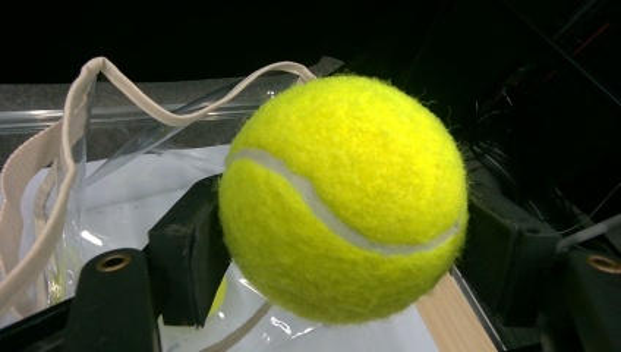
Estimate depth: the point at (x=166, y=84). Answer in meters. Digits only.
1.19

If I'm looking through this camera, how far away is the point at (x=456, y=79), in meters? Digits only.
1.37

Work out how far the point at (x=227, y=74) is from the camera's viewpoint. Answer in meters. Digits only.
1.30

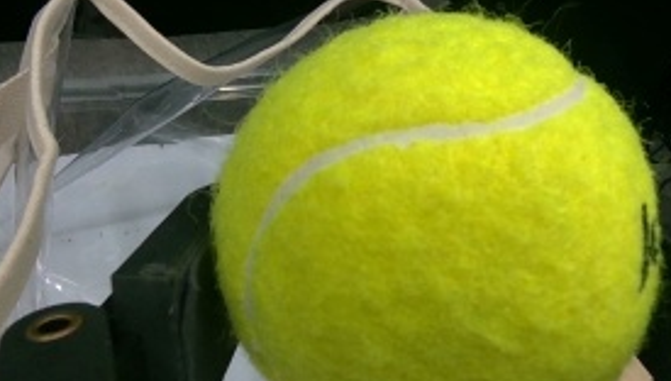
Estimate depth: the point at (x=486, y=84). Answer in meters. Digits only.
0.06

If I'm looking through this camera, how far away is the point at (x=184, y=355), in meters? Digits only.
0.07

Work out how far the point at (x=186, y=282) is from the camera's viewpoint. Answer in meters. Digits only.
0.07

